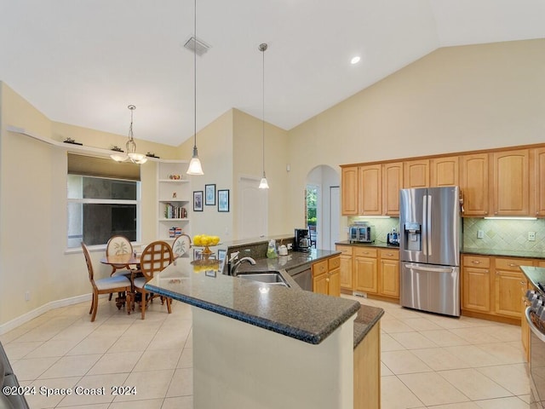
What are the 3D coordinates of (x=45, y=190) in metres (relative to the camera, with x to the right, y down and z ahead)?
(-3.33, -0.21, 3.89)

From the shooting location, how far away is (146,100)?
3982 mm

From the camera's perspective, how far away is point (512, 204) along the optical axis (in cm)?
355

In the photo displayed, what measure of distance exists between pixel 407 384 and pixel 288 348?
6.06ft

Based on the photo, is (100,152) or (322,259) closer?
(322,259)

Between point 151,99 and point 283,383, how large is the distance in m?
4.14

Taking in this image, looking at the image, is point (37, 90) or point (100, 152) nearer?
point (37, 90)

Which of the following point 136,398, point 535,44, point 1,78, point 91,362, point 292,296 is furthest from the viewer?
point 535,44

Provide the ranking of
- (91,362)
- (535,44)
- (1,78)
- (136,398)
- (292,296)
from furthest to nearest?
(535,44)
(1,78)
(91,362)
(136,398)
(292,296)

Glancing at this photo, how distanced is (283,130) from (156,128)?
8.65 ft

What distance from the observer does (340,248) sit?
186 inches

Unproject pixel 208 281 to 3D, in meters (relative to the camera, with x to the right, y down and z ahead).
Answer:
(-0.38, 0.45, 1.55)

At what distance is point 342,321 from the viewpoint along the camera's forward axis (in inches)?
37.8

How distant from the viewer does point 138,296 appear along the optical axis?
14.0 ft

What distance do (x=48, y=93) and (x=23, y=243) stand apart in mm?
1991

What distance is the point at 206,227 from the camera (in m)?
5.02

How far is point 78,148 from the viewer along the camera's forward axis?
4.19 metres

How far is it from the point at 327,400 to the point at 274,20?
357 cm

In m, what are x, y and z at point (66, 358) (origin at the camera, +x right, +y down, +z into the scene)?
(-2.07, 1.54, 2.66)

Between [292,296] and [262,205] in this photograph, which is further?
[262,205]

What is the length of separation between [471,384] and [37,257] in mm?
5273

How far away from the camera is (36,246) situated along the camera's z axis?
3695mm

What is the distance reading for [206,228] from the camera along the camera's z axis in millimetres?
5016
